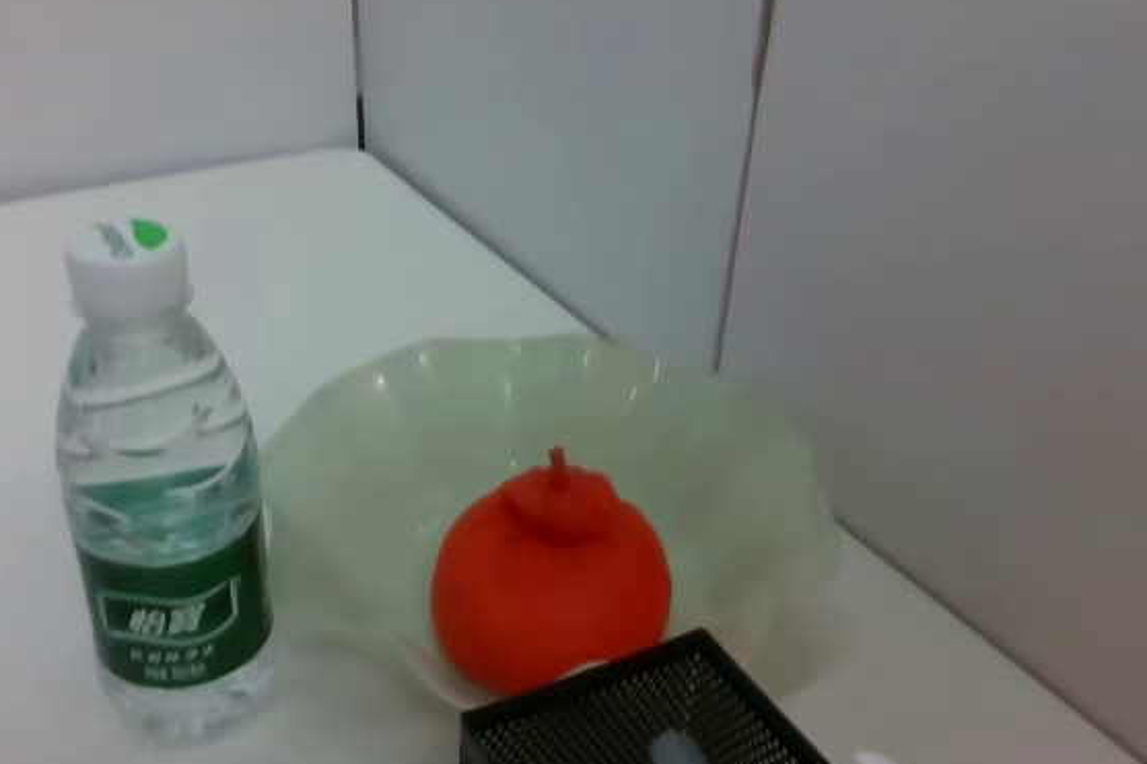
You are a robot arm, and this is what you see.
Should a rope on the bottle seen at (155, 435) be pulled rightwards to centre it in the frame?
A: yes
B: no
A
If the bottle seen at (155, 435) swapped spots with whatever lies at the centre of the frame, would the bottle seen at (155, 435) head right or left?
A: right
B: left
A
